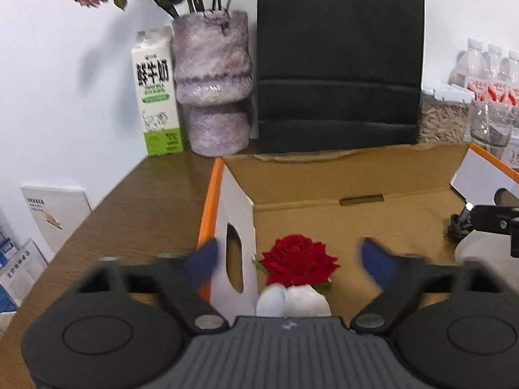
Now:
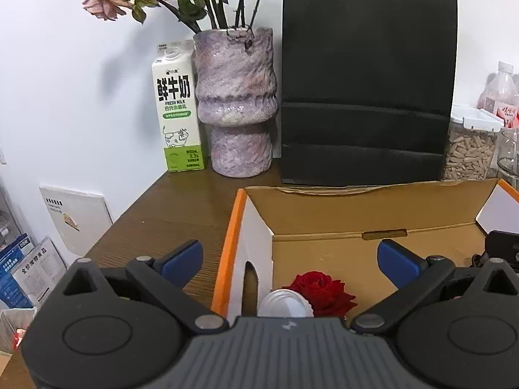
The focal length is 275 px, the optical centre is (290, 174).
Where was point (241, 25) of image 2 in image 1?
[218, 9]
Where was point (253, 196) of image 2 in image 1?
[230, 165]
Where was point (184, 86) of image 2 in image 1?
[162, 70]
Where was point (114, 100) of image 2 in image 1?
[93, 91]
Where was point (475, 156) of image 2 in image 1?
[447, 127]
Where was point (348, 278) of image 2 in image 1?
[329, 242]
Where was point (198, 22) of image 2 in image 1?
[176, 7]
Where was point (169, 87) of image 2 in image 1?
[148, 71]
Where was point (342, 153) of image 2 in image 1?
[317, 127]
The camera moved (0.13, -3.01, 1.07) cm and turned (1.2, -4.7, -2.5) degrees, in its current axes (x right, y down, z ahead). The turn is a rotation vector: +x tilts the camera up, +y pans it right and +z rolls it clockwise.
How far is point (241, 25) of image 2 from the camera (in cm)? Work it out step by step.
In image 1: (218, 9)
Lens distortion: too large to triangulate
Estimated depth ≈ 34.2 cm
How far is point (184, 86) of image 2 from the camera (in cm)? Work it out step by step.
In image 1: (162, 70)
Lens distortion: too large to triangulate
Estimated depth ≈ 41.4 cm
